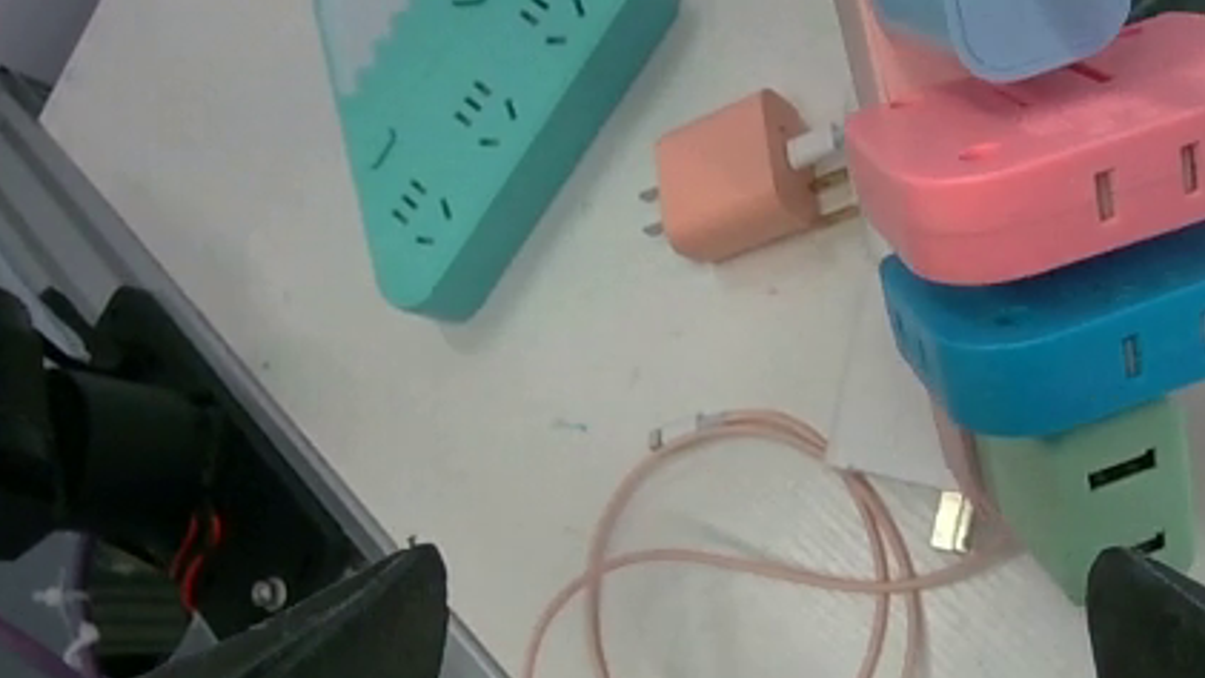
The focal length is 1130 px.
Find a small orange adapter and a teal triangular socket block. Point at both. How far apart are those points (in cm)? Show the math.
Small orange adapter: at (739, 181), depth ≈ 34.1 cm
Teal triangular socket block: at (482, 95), depth ≈ 38.9 cm
Offset across the image ≈ 10.0 cm
Depth offset = 38.9 - 34.1 = 4.8 cm
Total distance = sqrt(offset across the image^2 + depth offset^2) = sqrt(10.0^2 + 4.8^2) = 11.1 cm
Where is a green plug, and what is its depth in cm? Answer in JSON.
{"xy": [1097, 487], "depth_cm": 18.4}
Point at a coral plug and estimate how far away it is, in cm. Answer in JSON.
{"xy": [1083, 153], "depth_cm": 14.9}
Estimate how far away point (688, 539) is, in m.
0.37
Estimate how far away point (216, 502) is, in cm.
45.8
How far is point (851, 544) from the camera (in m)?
0.34
